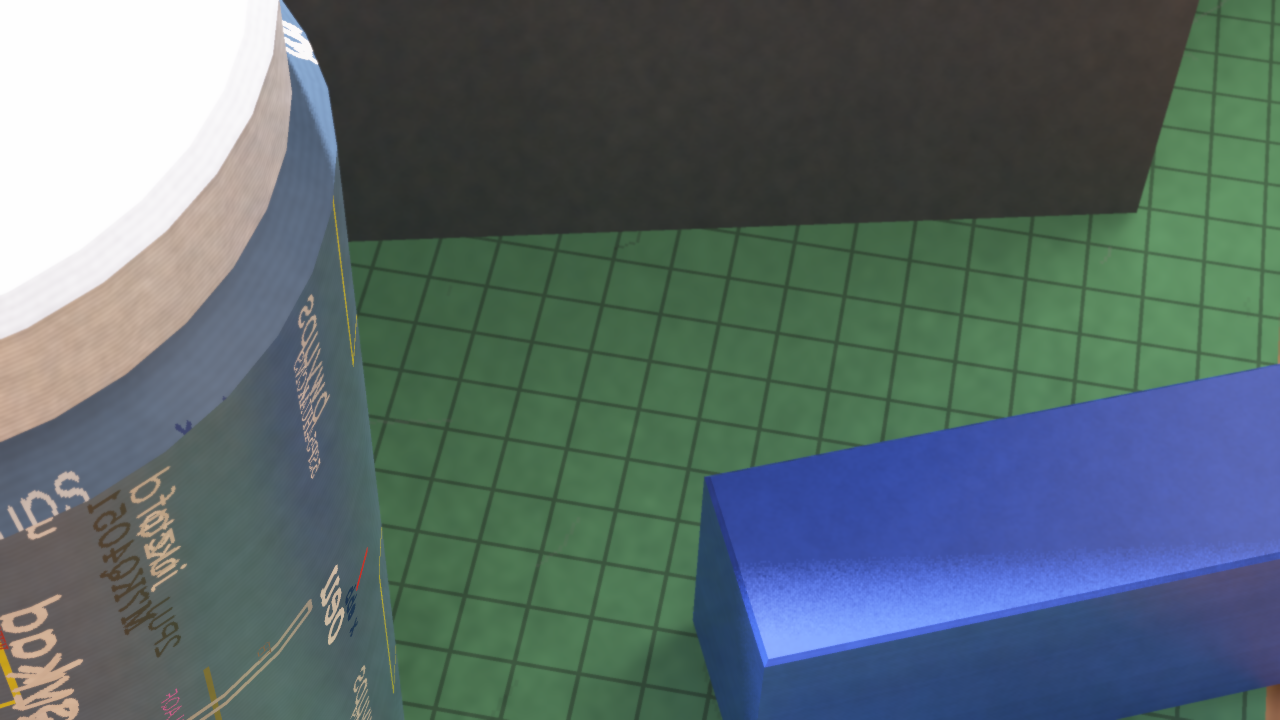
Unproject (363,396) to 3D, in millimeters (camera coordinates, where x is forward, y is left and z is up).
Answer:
(228, 26, -3)

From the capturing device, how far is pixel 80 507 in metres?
0.18

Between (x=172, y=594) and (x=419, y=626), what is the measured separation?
4.77 inches

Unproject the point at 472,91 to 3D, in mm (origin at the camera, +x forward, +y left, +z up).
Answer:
(331, 23, 37)

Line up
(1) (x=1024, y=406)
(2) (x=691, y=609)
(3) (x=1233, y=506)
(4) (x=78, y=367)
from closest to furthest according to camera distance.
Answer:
(4) (x=78, y=367), (3) (x=1233, y=506), (2) (x=691, y=609), (1) (x=1024, y=406)

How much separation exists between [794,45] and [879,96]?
0.02 m

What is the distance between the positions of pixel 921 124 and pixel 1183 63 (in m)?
0.06

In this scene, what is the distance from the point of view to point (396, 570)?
322mm

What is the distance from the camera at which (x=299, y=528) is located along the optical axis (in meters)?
0.21

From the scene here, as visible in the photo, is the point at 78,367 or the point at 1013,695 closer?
the point at 78,367

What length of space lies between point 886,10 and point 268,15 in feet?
0.50

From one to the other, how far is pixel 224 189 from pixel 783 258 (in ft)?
0.60

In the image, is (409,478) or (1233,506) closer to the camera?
(1233,506)

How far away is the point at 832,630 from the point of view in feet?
0.91

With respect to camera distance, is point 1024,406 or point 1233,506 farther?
point 1024,406

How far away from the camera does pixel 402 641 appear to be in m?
0.32

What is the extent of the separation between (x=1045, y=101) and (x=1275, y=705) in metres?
0.09

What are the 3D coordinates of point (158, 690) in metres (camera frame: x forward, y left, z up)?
(0.206, 0.041, -0.028)

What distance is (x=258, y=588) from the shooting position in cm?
20.9

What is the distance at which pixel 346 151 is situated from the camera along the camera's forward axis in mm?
339

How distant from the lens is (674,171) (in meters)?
0.35

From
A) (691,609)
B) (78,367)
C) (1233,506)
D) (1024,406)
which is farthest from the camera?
(1024,406)

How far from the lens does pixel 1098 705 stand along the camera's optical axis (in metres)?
0.31
